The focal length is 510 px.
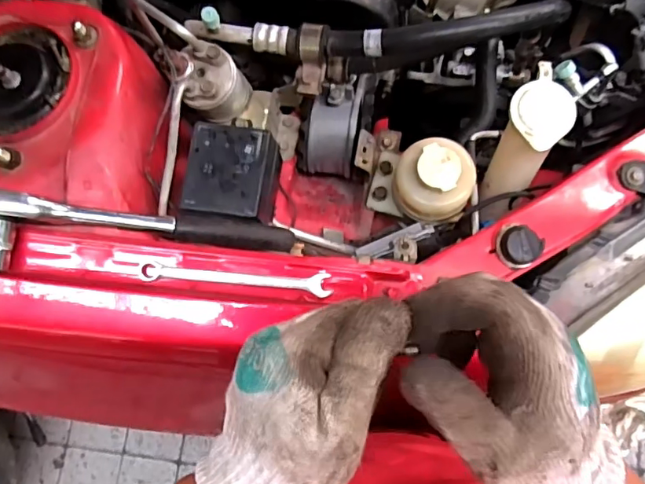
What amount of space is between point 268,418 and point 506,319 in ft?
0.389

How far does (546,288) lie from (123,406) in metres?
0.464

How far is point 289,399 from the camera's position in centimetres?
23.3

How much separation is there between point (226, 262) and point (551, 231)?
29.2 cm

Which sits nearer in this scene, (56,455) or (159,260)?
(159,260)

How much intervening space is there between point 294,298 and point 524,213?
0.226m

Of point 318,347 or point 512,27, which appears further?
point 512,27

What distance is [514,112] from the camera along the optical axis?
47.1 centimetres

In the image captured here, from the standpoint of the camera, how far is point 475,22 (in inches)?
18.53

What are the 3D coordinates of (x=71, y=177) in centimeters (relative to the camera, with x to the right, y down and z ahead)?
(-20.9, -5.3, 42.3)

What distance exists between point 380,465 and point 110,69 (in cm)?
39.0

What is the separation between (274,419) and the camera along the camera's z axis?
234mm

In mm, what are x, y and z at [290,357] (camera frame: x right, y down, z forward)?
(-15, 54, 238)

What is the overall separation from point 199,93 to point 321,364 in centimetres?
31.5

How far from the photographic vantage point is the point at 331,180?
64.9 centimetres

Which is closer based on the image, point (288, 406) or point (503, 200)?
point (288, 406)

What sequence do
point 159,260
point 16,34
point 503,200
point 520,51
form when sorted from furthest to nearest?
point 520,51 > point 503,200 > point 16,34 > point 159,260

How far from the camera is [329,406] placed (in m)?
0.234

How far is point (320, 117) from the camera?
568 millimetres

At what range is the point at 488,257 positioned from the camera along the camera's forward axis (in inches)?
17.87

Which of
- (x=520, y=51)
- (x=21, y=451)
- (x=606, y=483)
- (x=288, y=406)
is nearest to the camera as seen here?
(x=288, y=406)

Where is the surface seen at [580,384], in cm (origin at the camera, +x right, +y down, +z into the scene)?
(11.8, 6.5, 23.2)

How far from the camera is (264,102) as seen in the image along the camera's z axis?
0.535 meters
